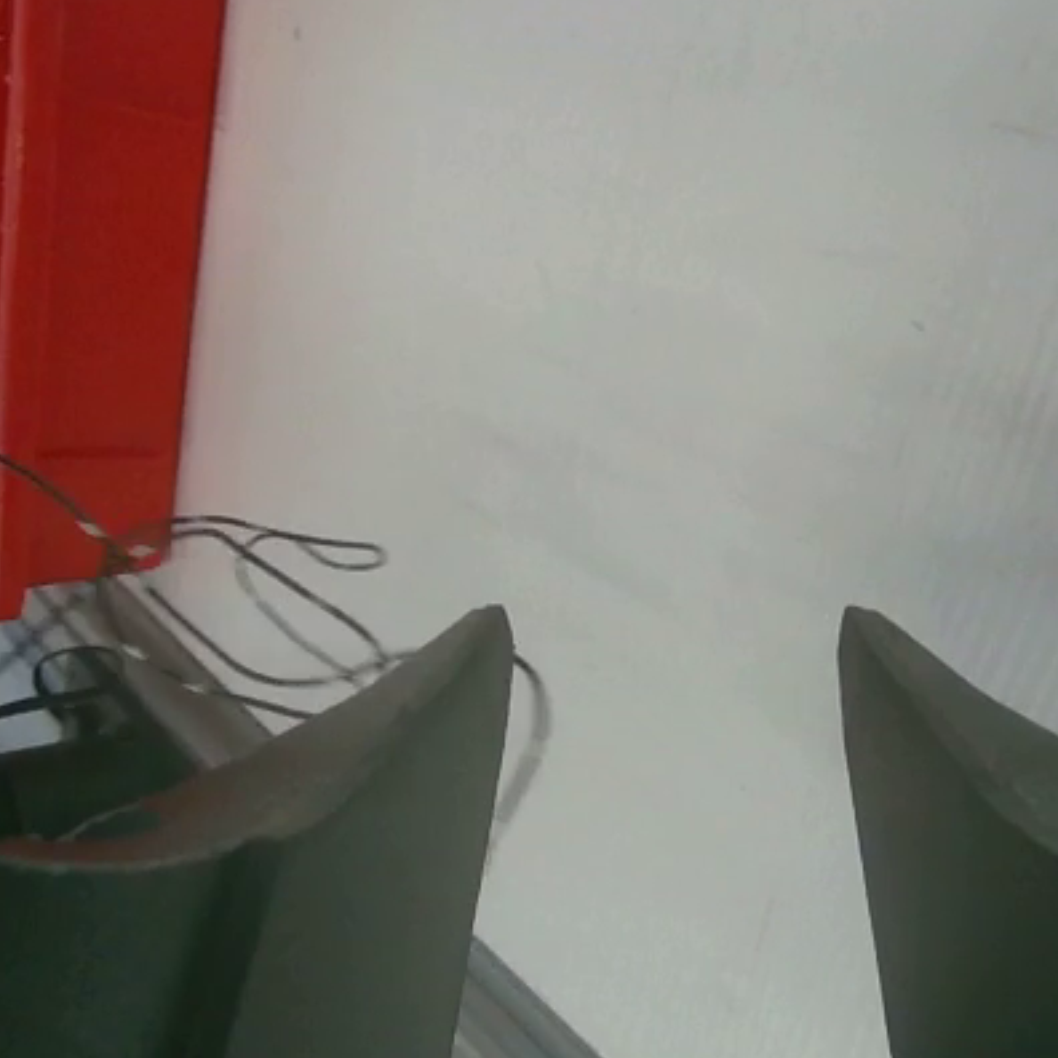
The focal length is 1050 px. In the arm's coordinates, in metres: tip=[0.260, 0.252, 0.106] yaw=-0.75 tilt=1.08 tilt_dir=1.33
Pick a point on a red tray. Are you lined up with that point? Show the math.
Red tray: pixel (36, 12)
Going straight down, the gripper lands at: (971, 608)
Offset right in the picture ≈ -0.318 m
Offset up in the picture ≈ 0.202 m
Picture right, in the arm's axes = (cos(yaw), sin(yaw)) = (cos(-0.75), sin(-0.75)) = (0.732, -0.682)
Picture up, in the arm's axes = (-sin(yaw), cos(yaw)) = (0.682, 0.732)
Move = offset right × picture right + offset up × picture up = -0.318 × (0.732, -0.682) + 0.202 × (0.682, 0.732) = (-0.095, 0.365) m
Goal = tip + move = (0.260, 0.252) + (-0.095, 0.365) = (0.165, 0.617) m
Distance to move = √((-0.095)² + 0.365²) = 0.377 m
Lined up (within 0.02 m)? 0.377 ≥ 0.02, so no
